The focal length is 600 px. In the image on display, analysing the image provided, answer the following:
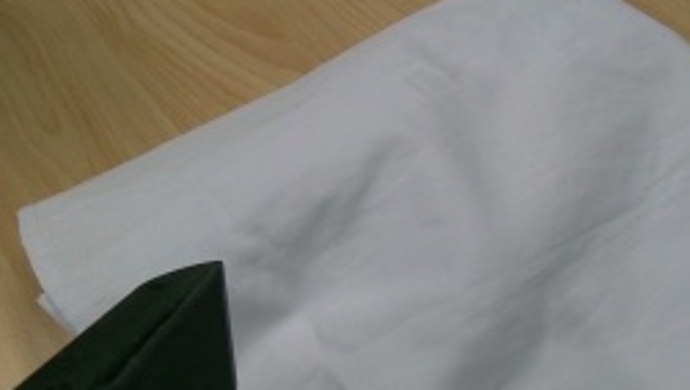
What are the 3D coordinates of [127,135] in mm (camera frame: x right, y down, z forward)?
(-104, -28, 312)

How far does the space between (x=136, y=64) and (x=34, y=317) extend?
154 millimetres

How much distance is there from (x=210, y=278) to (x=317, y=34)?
0.29 metres

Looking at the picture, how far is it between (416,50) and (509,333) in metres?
0.13

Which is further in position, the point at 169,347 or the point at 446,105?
the point at 446,105

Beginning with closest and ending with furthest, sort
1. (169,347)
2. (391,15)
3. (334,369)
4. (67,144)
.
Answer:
1. (169,347)
2. (334,369)
3. (67,144)
4. (391,15)

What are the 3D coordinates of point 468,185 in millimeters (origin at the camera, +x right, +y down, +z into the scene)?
(50, -4, 235)

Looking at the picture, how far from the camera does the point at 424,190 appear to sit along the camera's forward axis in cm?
23.6

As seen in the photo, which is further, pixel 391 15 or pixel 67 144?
pixel 391 15

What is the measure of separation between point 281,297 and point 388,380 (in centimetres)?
5.2

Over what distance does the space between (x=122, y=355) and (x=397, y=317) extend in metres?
0.17

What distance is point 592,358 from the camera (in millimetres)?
214

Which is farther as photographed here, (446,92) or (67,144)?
(67,144)

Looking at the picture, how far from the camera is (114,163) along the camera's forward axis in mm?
301

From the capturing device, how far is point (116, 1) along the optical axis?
386 millimetres

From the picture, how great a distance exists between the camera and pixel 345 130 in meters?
0.25

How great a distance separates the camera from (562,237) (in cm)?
23.5

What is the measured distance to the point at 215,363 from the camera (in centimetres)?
8.9

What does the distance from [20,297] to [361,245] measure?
13.8 centimetres

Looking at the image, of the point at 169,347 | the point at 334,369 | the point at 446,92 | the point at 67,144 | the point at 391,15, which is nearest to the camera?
the point at 169,347

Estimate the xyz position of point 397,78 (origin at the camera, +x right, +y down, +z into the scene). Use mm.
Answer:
(23, -49, 258)

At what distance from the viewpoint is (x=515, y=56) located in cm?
26.4

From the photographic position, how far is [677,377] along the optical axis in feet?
0.68
